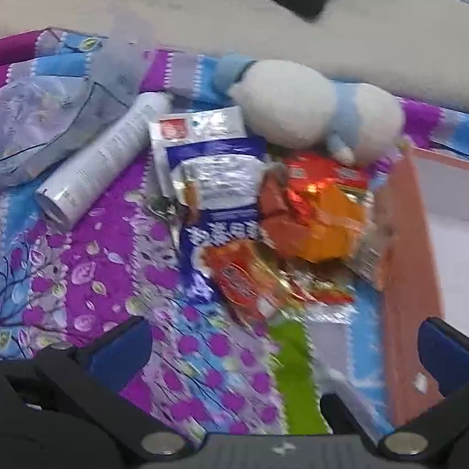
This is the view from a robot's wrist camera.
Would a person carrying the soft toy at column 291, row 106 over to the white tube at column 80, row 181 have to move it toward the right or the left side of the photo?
left

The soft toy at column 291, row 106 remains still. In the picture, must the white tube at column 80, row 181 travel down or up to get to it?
up

